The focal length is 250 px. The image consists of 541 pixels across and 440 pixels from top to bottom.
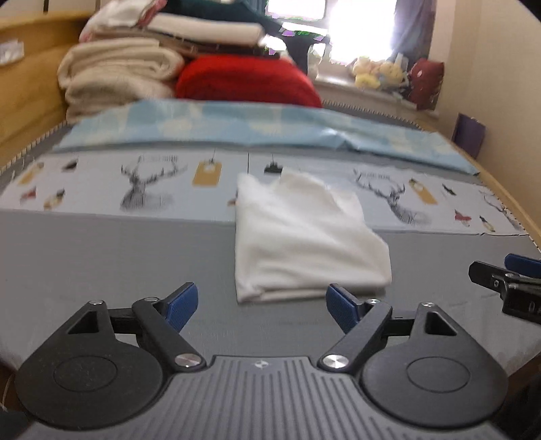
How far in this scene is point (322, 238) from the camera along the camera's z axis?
38.5 cm

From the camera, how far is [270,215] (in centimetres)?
41.1

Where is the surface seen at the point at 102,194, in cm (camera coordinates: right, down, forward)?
(-37.3, -7.7, 49.5)

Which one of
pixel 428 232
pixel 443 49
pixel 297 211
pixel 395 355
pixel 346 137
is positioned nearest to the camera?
pixel 395 355

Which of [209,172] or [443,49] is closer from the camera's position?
[209,172]

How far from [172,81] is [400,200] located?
92.1cm

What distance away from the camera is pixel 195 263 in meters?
0.381

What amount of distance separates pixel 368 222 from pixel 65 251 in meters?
0.605

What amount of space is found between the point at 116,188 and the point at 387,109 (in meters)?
1.529

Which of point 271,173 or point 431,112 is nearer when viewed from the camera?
point 271,173

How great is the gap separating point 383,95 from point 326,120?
746 millimetres

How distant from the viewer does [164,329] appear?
7.5 centimetres

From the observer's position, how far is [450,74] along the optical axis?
3.484 ft

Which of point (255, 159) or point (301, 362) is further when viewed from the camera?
point (255, 159)

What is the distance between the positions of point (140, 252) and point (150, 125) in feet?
1.838

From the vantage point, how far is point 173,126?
748 millimetres

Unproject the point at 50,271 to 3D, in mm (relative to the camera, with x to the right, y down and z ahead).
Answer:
(-373, 78, 318)

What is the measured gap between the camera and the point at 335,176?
647 mm

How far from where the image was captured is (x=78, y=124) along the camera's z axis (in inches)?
30.41

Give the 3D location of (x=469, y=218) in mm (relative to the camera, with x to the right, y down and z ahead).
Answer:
(617, -27, 572)

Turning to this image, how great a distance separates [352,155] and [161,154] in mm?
592

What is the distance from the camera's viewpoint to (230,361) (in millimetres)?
61

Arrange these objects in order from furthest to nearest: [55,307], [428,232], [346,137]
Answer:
[346,137], [428,232], [55,307]
